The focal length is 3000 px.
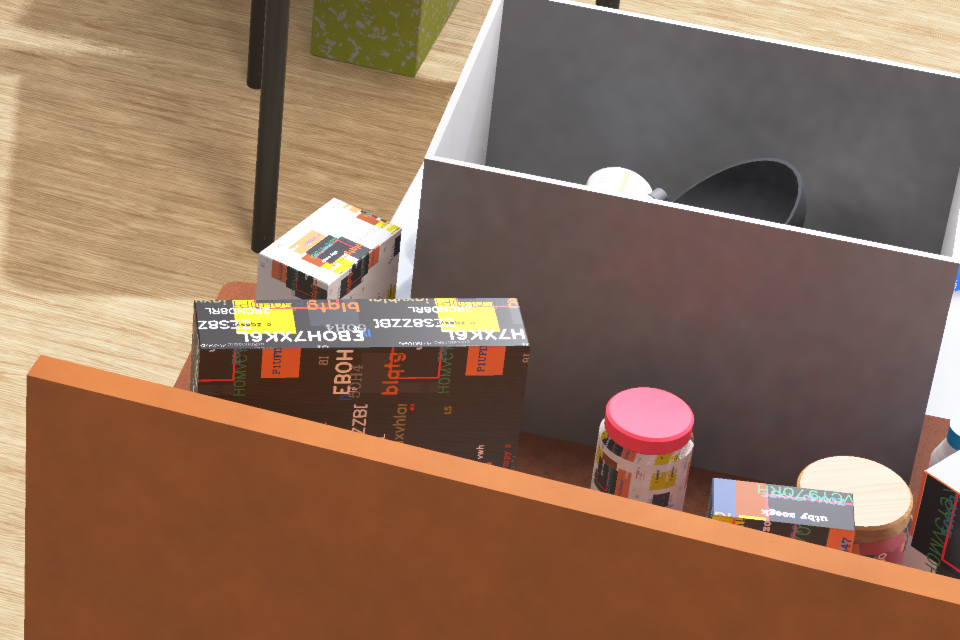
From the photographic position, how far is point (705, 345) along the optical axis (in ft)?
7.06

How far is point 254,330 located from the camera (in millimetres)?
1814

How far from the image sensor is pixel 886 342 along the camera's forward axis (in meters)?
2.12

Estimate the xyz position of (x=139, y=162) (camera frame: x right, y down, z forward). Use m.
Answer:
(-0.427, -0.197, 3.761)

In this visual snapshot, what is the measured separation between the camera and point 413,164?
3.82 m

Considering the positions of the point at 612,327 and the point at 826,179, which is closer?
the point at 612,327

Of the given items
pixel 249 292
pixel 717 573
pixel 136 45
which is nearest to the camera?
pixel 717 573

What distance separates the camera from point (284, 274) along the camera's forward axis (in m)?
2.12

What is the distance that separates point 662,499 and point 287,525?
0.49 meters

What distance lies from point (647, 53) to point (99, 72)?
5.670ft

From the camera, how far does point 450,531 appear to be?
160.8 centimetres

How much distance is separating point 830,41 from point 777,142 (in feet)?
6.14

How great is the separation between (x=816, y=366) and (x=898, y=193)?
0.26 metres

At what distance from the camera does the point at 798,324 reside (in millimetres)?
2124

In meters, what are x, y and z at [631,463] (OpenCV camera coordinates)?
(0.104, 0.098, 2.049)

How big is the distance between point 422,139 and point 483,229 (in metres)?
1.74

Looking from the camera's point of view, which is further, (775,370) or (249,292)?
(249,292)

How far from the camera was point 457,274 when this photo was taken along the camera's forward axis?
216.2cm

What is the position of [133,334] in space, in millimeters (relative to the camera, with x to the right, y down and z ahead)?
(-400, 17, 3466)

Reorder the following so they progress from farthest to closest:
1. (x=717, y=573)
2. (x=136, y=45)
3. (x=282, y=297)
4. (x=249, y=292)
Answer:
(x=136, y=45) > (x=249, y=292) > (x=282, y=297) > (x=717, y=573)

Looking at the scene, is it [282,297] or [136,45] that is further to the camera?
[136,45]

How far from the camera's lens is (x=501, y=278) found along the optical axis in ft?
7.07

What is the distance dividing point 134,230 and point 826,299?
5.482 ft
